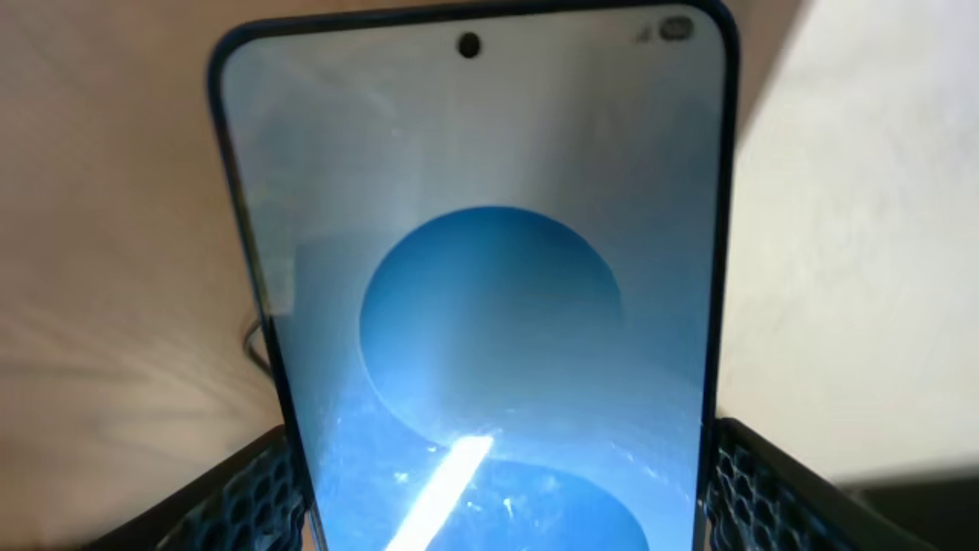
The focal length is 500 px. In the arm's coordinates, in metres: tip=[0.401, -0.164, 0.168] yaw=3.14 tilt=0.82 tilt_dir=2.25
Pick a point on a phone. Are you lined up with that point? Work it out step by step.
Phone: pixel (478, 150)
Spot straight below the gripper: (488, 451)
Error right in the picture ≈ 0.018 m, after correcting for the viewing angle (in raw pixels, the point is left of the landing spot)
Error up in the picture ≈ 0.044 m
Picture right, in the arm's axes = (cos(yaw), sin(yaw)) = (cos(3.14), sin(3.14)) = (-1.000, 0.002)
Picture up, in the arm's axes = (-sin(yaw), cos(yaw)) = (-0.002, -1.000)
Move = error right * picture right + error up * picture up = 0.018 * (-1.000, 0.002) + 0.044 * (-0.002, -1.000) = (-0.018, -0.044) m
Goal = tip + move = (0.401, -0.164) + (-0.018, -0.044) = (0.383, -0.208) m
Distance to move = sqrt((-0.018)^2 + (-0.044)^2) = 0.048 m
Lined up (within 0.02 m)? 0.048 >= 0.02, so no
